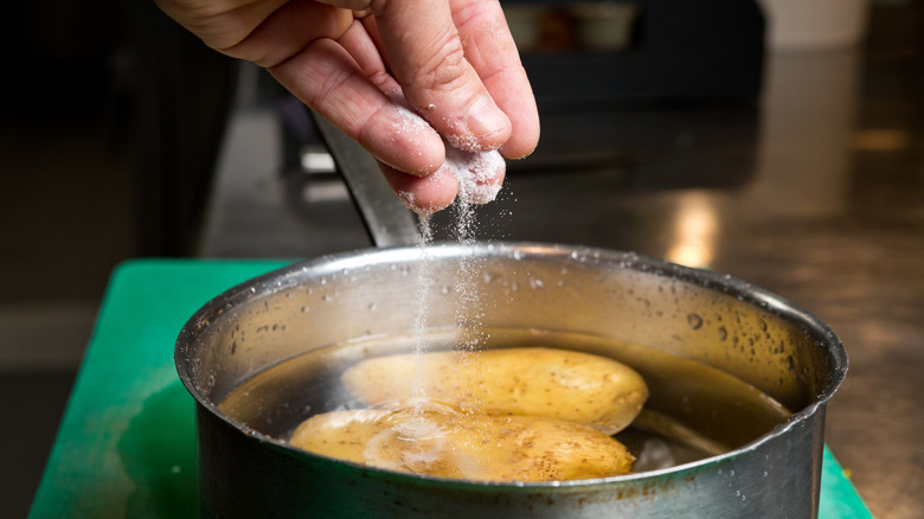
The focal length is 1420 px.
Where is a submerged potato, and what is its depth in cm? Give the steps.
Position in the image: (464, 444)
Opposite edges: (294, 433), (633, 459)
Apparent size = √((633 − 294)² + (459 − 433)²) = 340 px
Real size ≈ 9.8 cm
Depth = focal length × real size ÷ apparent size = 1420 × 9.8 ÷ 340 = 40.9 cm
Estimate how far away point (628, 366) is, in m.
0.46
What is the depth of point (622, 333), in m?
0.47
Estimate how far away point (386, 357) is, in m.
0.47
